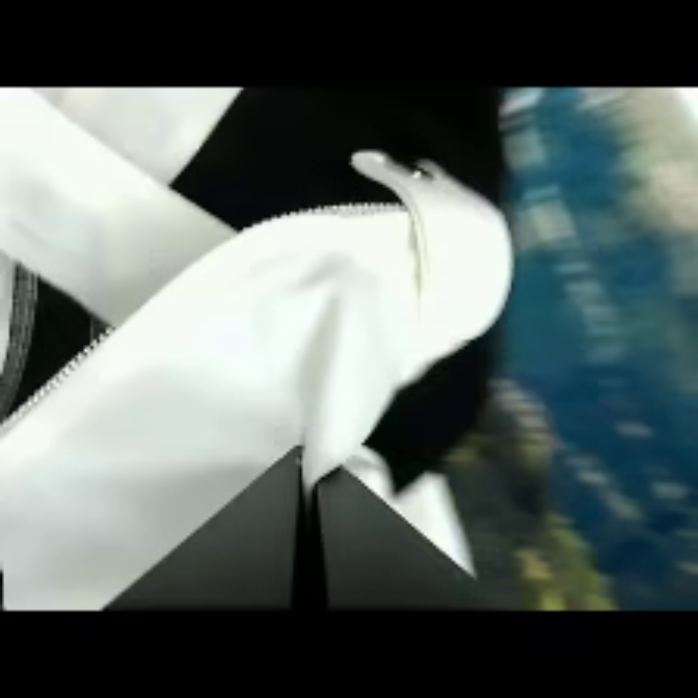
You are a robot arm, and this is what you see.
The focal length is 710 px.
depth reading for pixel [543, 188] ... 28 cm
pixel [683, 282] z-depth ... 29 cm
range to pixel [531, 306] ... 30 cm
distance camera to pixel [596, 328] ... 30 cm
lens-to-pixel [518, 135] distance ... 27 cm
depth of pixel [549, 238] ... 28 cm
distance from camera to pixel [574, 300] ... 29 cm
